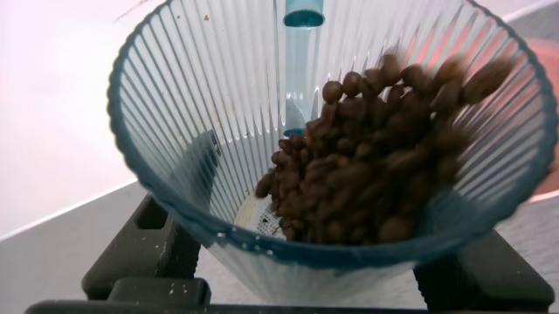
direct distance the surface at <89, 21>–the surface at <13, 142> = 24.2 cm.
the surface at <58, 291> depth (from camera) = 46.4 cm.
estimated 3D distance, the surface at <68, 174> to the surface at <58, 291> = 19.5 cm.
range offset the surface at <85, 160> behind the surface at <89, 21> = 16.4 cm.
